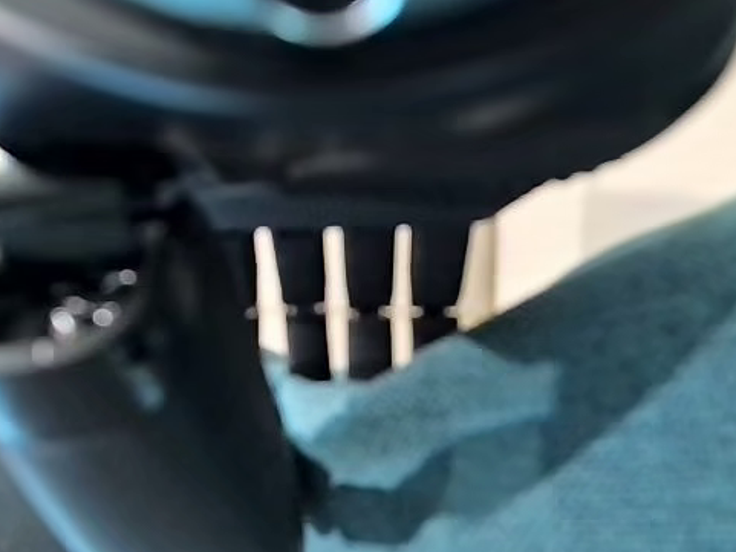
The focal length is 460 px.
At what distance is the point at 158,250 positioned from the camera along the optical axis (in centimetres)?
6.0

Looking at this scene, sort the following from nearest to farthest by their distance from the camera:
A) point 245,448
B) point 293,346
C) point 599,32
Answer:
point 599,32 < point 245,448 < point 293,346

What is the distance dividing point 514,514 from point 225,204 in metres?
0.081

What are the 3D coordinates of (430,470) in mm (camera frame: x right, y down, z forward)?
(14, 43, 99)

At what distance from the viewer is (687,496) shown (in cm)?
8.1

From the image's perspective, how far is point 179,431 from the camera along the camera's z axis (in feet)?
0.204

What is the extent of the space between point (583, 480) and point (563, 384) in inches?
0.80

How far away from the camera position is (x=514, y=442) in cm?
9.8

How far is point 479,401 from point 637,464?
33 mm

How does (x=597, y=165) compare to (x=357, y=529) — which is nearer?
(x=597, y=165)

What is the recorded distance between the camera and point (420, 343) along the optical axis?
0.518 ft

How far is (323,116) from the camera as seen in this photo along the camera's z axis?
51mm

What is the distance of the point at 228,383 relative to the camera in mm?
67

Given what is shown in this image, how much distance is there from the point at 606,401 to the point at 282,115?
0.085m

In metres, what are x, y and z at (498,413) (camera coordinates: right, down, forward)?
(0.029, 0.031, 0.103)

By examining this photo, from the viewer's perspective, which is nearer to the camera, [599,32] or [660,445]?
[599,32]

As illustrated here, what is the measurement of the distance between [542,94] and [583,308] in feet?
0.235

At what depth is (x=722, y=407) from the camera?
0.087 metres

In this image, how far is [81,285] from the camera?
0.062 metres

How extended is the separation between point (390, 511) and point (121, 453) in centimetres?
5.9

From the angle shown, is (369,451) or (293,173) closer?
(293,173)

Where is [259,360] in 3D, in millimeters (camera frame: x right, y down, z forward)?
(-18, 14, 76)

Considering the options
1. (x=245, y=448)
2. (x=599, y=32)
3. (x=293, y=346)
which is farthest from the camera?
(x=293, y=346)
